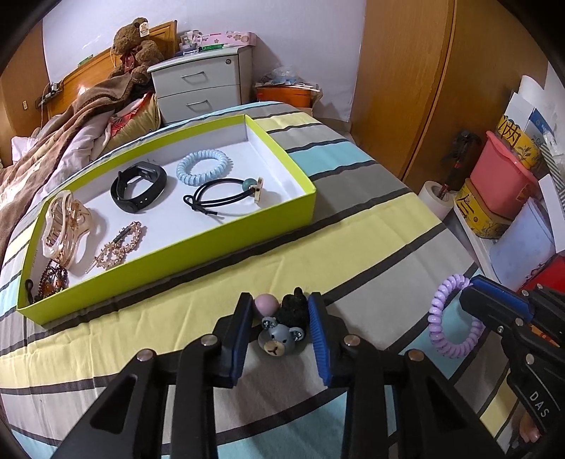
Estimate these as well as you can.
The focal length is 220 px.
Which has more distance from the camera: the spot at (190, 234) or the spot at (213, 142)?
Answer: spot at (213, 142)
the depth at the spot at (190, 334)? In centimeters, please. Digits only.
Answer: 11.3
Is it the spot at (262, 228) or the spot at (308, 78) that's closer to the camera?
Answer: spot at (262, 228)
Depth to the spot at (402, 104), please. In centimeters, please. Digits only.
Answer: 54.1
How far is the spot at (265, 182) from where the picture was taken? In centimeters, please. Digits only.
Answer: 18.7
